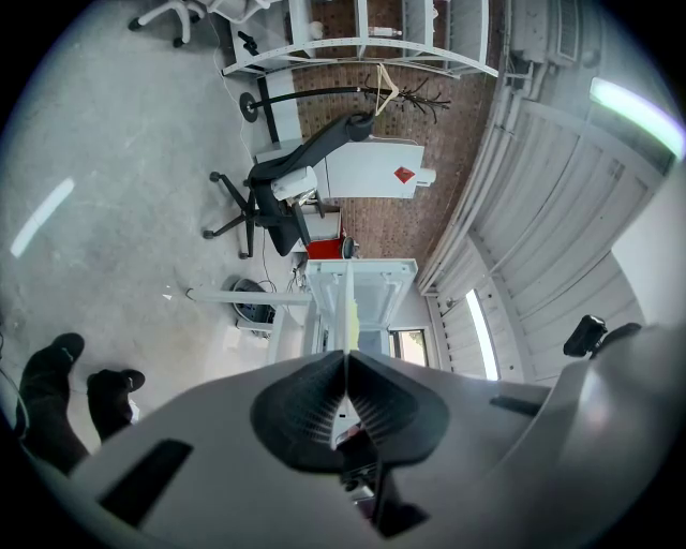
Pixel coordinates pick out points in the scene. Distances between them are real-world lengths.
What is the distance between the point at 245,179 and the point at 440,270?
293.3cm

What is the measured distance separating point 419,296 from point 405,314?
559 millimetres

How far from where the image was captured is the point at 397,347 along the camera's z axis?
287.1 centimetres

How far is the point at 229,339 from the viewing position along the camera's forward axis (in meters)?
0.861

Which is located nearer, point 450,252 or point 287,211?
point 287,211

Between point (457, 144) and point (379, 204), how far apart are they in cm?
119.2

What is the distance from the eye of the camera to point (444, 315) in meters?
2.756

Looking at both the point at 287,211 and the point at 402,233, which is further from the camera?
the point at 402,233

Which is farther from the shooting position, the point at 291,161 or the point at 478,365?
the point at 478,365

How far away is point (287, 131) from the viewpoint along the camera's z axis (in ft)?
4.201

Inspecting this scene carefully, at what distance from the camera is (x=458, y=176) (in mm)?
1604

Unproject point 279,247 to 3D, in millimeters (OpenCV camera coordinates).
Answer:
(-394, -124, 896)

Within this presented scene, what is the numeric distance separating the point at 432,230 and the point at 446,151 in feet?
3.943

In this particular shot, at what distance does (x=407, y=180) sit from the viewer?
4.020 feet

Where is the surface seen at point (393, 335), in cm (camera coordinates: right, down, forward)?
(95.0, 134.6, 302.0)

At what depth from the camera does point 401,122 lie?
1.227 m

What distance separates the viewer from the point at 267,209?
0.799m

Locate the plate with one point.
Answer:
(349,310)
